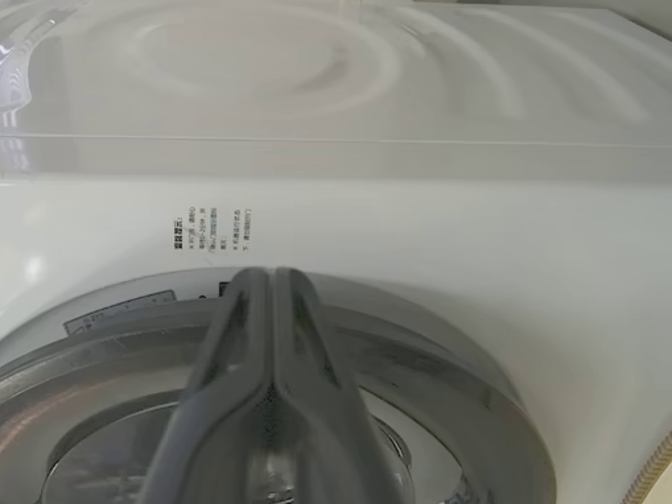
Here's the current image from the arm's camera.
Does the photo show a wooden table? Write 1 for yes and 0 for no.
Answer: 0
Camera distance of the washing machine @ (409,222)? Answer in mm. Not visible? Then just say 'None'.
Answer: 379
